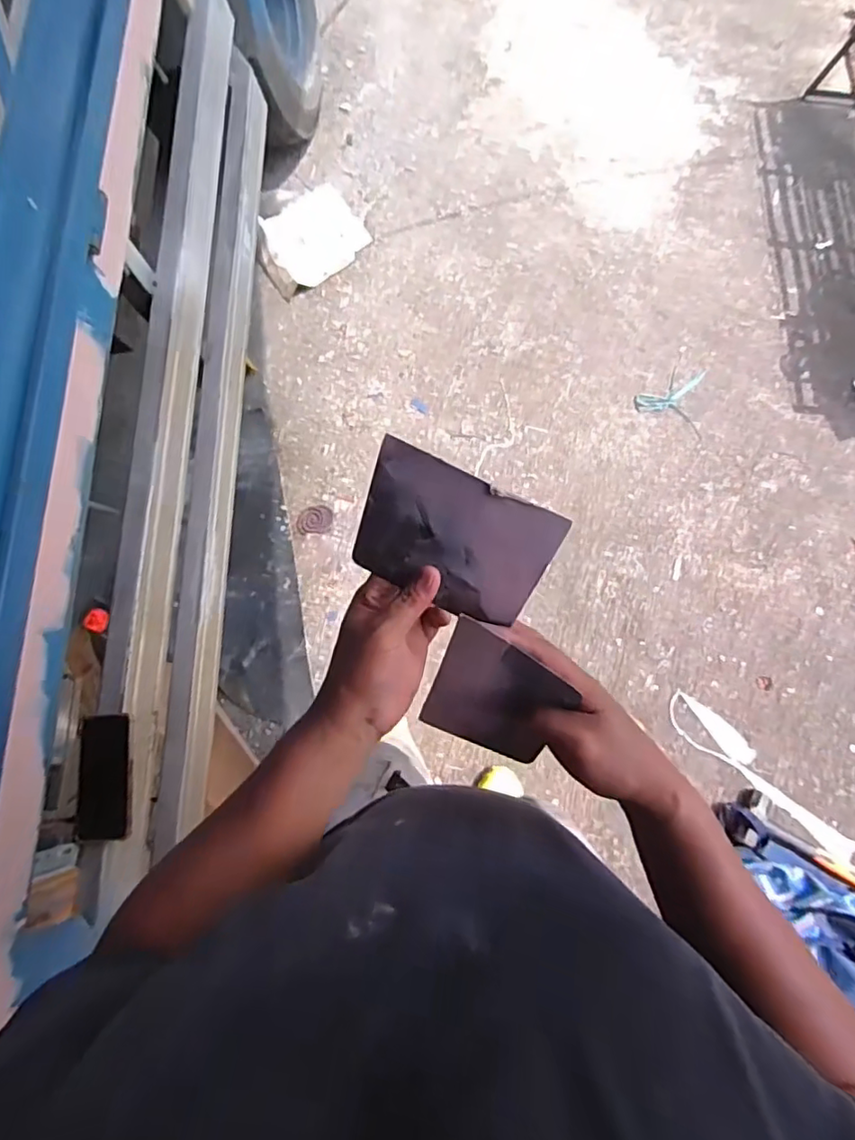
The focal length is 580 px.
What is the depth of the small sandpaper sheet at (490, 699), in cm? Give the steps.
Edge pixels: (444, 653), (579, 708)
Actual size ≈ 11.0 cm
Size in pixels = sqrt((579 - 444)^2 + (708 - 653)^2) = 146 px
Distance = focal length * actual size / size in pixels = 580 * 11.0 / 146 = 43.7 cm
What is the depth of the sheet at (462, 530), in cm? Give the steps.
Edge pixels: (366, 498), (540, 580)
Actual size ≈ 13.6 cm
Size in pixels = sqrt((540 - 366)^2 + (580 - 498)^2) = 192 px
Distance = focal length * actual size / size in pixels = 580 * 13.6 / 192 = 41.1 cm
